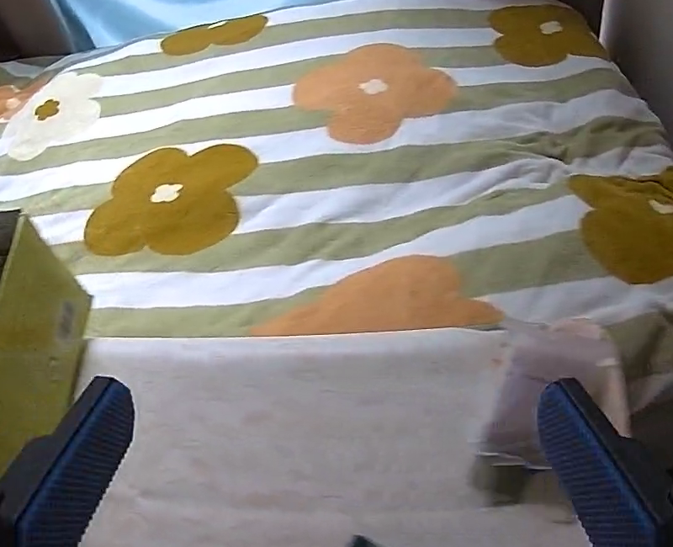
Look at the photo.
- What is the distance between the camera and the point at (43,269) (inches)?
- It's 14.0 in away.
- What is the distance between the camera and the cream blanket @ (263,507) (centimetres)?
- About 31.8 cm from the camera.
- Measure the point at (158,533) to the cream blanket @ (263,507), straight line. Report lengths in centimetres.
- 7.9 cm or so.
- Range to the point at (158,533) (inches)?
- Its depth is about 12.3 in.
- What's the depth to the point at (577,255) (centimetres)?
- 54.8 cm.
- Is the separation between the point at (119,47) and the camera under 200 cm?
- yes
